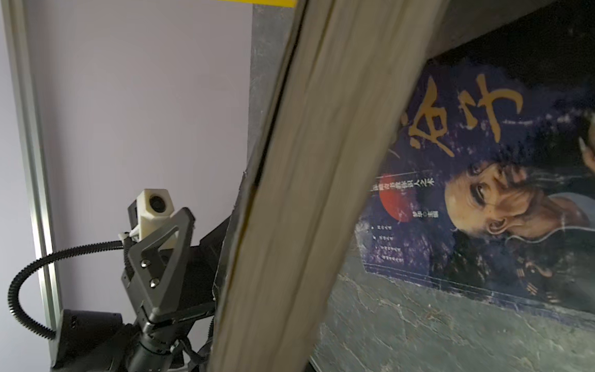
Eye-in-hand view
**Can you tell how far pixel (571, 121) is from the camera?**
Maybe 0.198 m.

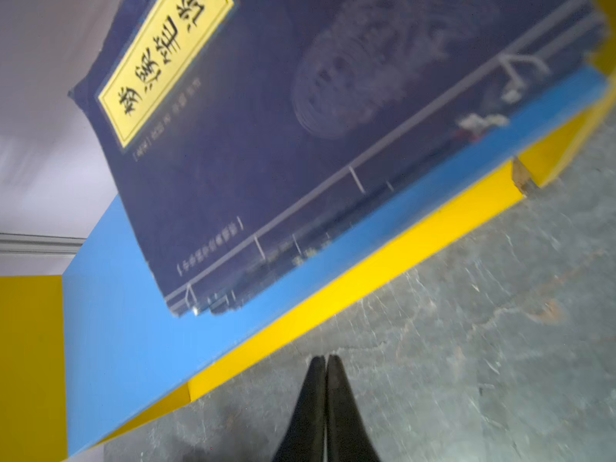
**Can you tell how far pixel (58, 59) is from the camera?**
Maybe 0.295 m.

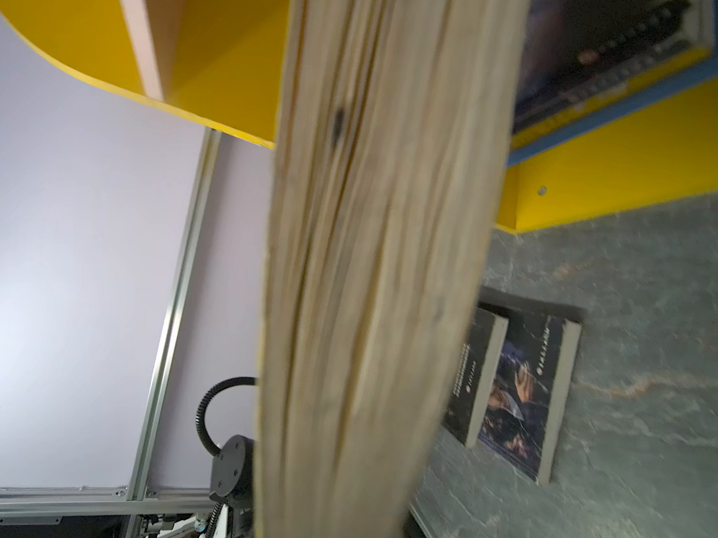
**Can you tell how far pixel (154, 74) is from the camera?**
Maybe 0.210 m.

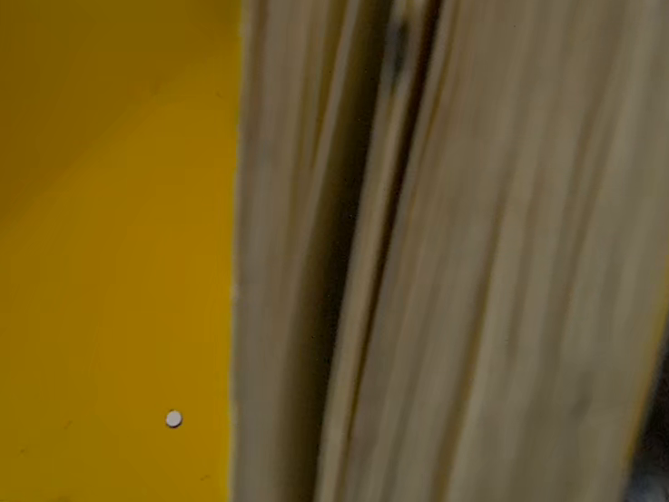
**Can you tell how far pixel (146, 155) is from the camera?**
Maybe 0.240 m.

